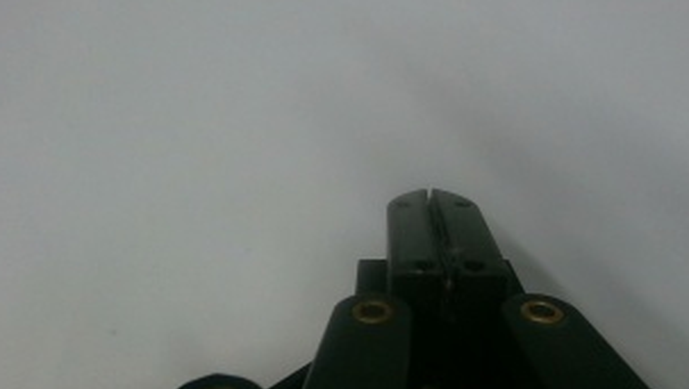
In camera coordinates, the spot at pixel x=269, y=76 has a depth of 16 cm.
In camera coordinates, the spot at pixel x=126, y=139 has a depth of 16 cm.
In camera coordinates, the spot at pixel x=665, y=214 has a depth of 12 cm.
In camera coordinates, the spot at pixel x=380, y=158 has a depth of 14 cm.
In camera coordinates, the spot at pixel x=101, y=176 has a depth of 15 cm.
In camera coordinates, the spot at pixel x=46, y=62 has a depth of 18 cm.
